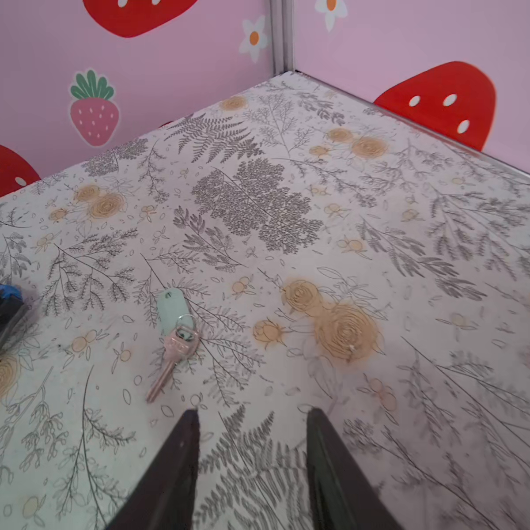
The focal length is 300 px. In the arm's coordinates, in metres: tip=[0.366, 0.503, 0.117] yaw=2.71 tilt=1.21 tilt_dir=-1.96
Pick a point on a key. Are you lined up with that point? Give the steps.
Key: at (173, 361)
Spot straight below the gripper: (268, 479)
Gap right in the picture ≈ -0.065 m
Gap up in the picture ≈ 0.066 m
Picture right, in the arm's axes = (cos(yaw), sin(yaw)) = (cos(2.71), sin(2.71)) = (-0.908, 0.418)
Picture up, in the arm's axes = (-sin(yaw), cos(yaw)) = (-0.418, -0.908)
Move = gap right × picture right + gap up × picture up = -0.065 × (-0.908, 0.418) + 0.066 × (-0.418, -0.908) = (0.031, -0.087) m
New position = tip + move = (0.366, 0.503) + (0.031, -0.087) = (0.397, 0.416) m
Distance to move = √(0.031² + (-0.087)²) = 0.092 m
Lined up (within 0.02 m)? 0.092 ≥ 0.02, so no
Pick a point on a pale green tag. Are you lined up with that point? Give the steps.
Pale green tag: at (170, 303)
Spot straight below the gripper: (268, 479)
Gap right in the picture ≈ -0.075 m
Gap up in the picture ≈ 0.112 m
Picture right, in the arm's axes = (cos(yaw), sin(yaw)) = (cos(2.71), sin(2.71)) = (-0.908, 0.418)
Picture up, in the arm's axes = (-sin(yaw), cos(yaw)) = (-0.418, -0.908)
Move = gap right × picture right + gap up × picture up = -0.075 × (-0.908, 0.418) + 0.112 × (-0.418, -0.908) = (0.021, -0.133) m
New position = tip + move = (0.366, 0.503) + (0.021, -0.133) = (0.387, 0.370) m
Distance to move = √(0.021² + (-0.133)²) = 0.135 m
Lined up (within 0.02 m)? 0.135 ≥ 0.02, so no
